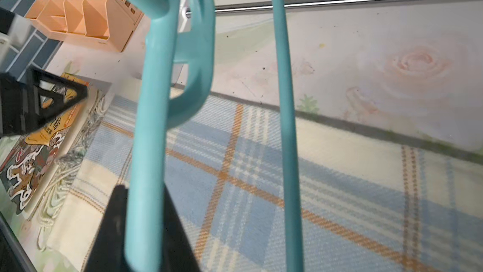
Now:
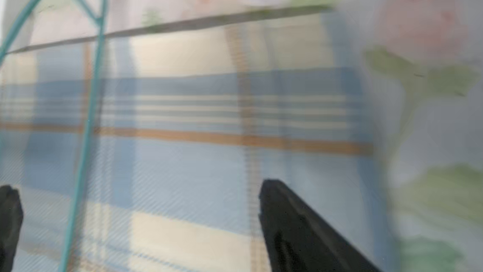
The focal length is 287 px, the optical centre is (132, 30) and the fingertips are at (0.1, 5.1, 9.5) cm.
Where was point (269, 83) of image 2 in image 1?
[443, 218]
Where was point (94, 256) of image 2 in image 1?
out of view
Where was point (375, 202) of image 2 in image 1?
out of view
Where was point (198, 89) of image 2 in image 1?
[357, 190]
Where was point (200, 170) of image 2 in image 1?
[345, 265]
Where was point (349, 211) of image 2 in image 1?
out of view
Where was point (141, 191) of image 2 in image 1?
[275, 255]
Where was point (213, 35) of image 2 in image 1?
[386, 149]
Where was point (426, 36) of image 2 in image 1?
out of view
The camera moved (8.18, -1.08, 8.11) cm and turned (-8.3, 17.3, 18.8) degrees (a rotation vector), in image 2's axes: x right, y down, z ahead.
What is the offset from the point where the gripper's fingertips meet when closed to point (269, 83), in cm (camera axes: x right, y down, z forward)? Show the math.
Match in image 1: (443, 218)
Lens distortion: small
With the camera's turn undone = (443, 218) rotated by (8.3, -17.3, -18.8) degrees = (313, 63)
Disparity in x = 313 - 269 = 44 px
Pixels from centre = 313 - 132 = 181 px
Depth = (focal length * move right - pixels from centre * move ahead) / disparity = (287 * 8.18 - 181 * 8.11) / 44 = (2347.66 - 1467.91) / 44 = 879.75 / 44 = 20.0 cm
Right of the camera ~ 9.5 cm
Down from the camera ~ 3.4 cm
From the fingertips = (right, down, depth) - fingertips = (9.5, 3.4, 20.0) - (0.1, 5.1, 9.5) = (9.4, -1.7, 10.5) cm
Would the fingertips close on that exact spot? no
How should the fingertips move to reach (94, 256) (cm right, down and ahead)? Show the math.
Match in image 1: out of view, so can't triangulate
Estimated depth ~ 23.0 cm
Right of the camera ~ -3.1 cm
Down from the camera ~ 16.9 cm
From the fingertips = (right, down, depth) - fingertips = (-3.1, 16.9, 23.0) - (0.1, 5.1, 9.5) = (-3.2, 11.8, 13.5) cm
Would the fingertips close on that exact spot? no
